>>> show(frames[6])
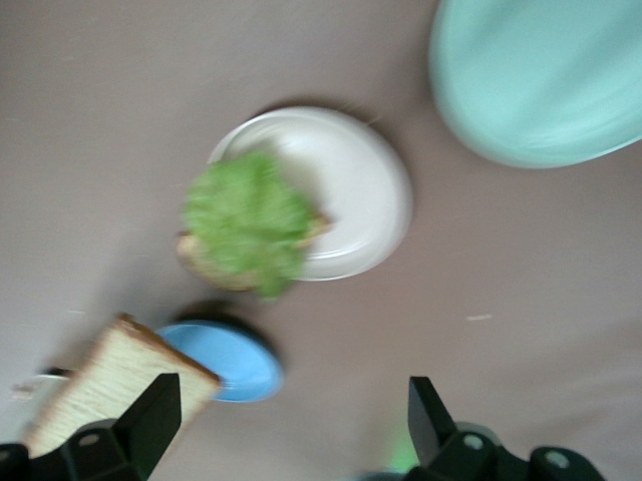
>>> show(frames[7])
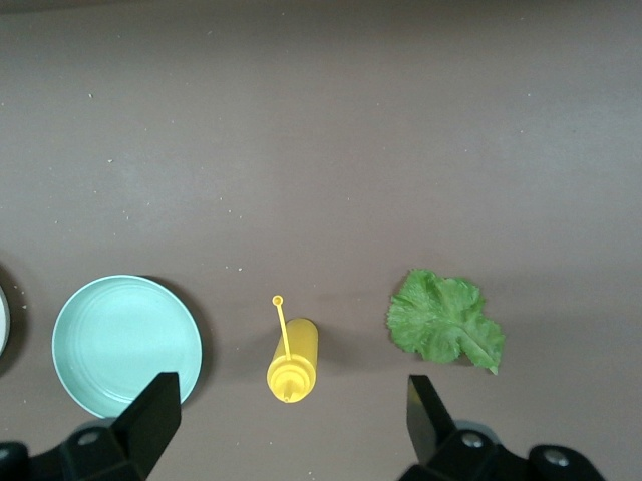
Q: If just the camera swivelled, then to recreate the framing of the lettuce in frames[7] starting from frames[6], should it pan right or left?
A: left
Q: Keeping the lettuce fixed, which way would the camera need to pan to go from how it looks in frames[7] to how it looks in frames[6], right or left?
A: right
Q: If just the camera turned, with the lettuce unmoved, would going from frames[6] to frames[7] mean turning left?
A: yes
